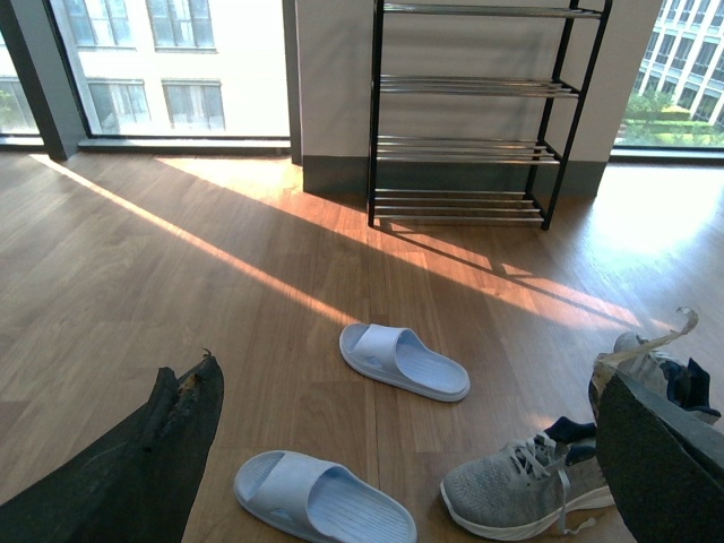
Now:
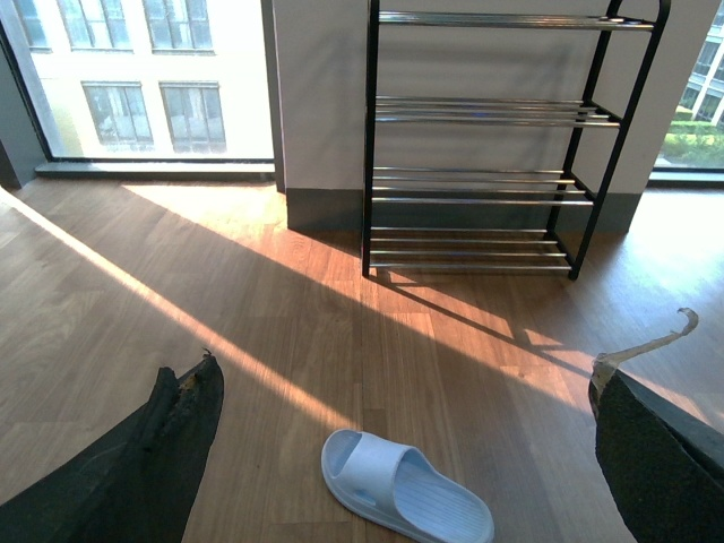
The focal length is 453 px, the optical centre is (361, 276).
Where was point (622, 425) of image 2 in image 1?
on the gripper
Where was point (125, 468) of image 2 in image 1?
on the gripper
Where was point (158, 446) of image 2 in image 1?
on the gripper
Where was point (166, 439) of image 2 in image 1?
on the gripper
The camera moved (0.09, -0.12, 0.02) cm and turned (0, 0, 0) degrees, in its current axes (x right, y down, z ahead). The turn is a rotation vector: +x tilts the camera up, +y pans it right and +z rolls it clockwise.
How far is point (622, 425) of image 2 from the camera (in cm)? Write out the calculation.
Same point in image 1: it moves with the camera, so can't triangulate
Depth by eye ≈ 8.6 cm
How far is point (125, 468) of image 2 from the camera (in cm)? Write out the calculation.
Same point in image 1: it moves with the camera, so can't triangulate
Depth by eye ≈ 6.6 cm
